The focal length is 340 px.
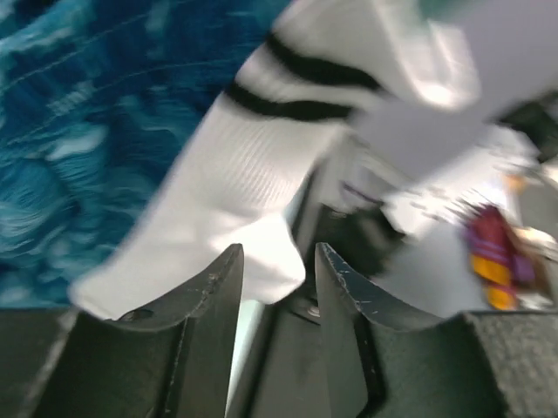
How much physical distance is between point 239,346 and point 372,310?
1.223 feet

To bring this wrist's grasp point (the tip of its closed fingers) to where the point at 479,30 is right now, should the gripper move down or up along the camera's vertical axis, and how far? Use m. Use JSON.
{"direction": "up", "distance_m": 0.284}

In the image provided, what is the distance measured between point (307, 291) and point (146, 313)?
0.43 meters

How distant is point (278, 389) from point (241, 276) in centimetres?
33.2

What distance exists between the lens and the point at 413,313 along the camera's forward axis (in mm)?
76

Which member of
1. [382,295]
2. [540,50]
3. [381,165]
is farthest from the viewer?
[381,165]

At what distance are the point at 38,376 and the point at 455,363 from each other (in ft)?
0.14

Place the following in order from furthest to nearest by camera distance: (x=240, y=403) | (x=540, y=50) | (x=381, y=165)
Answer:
(x=381, y=165), (x=540, y=50), (x=240, y=403)

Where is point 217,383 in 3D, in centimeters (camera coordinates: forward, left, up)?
(9.0, 1.7, -4.8)

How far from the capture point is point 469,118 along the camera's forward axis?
635 millimetres

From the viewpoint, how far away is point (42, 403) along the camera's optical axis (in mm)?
30

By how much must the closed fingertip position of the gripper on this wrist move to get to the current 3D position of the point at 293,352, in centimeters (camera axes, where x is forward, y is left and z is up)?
(28.9, -1.9, -17.4)

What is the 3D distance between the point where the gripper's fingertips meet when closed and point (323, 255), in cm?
2.8

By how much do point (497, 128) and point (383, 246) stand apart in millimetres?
206

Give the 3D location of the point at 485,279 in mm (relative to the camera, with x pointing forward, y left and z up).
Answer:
(716, -435, -159)

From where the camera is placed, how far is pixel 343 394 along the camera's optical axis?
0.08 metres

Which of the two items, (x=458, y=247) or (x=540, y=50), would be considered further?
(x=458, y=247)

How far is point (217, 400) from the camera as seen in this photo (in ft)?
0.30

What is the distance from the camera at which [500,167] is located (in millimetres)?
410

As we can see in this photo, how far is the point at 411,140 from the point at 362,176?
0.440ft

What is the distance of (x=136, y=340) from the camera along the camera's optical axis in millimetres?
44

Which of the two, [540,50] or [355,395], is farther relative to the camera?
[540,50]

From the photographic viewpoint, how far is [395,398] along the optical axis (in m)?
0.06

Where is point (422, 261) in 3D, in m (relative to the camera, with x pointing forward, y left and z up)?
(0.658, -0.275, -0.111)

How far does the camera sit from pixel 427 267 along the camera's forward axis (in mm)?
657

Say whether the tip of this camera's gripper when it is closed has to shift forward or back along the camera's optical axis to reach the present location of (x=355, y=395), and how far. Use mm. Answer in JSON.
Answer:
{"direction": "back", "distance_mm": 77}

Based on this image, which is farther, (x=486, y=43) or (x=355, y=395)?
(x=486, y=43)
